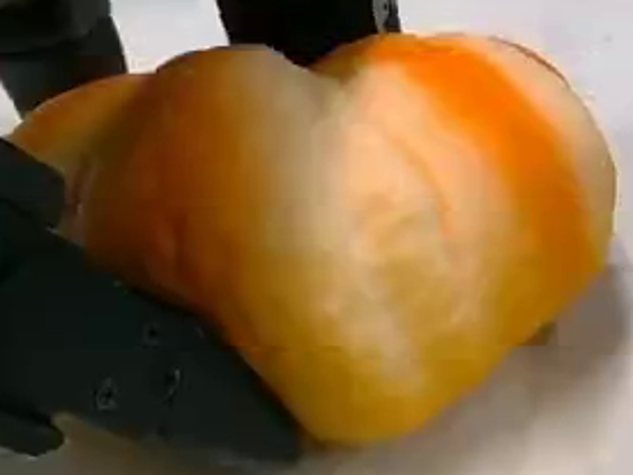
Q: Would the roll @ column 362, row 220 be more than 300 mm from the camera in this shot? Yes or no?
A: no
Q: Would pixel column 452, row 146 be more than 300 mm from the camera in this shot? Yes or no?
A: no
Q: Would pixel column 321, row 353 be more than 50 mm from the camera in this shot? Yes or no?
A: yes
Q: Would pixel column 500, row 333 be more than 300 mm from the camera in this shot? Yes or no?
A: no
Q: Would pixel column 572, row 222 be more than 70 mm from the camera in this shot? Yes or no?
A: yes
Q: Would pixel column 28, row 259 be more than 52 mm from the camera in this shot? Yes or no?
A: yes
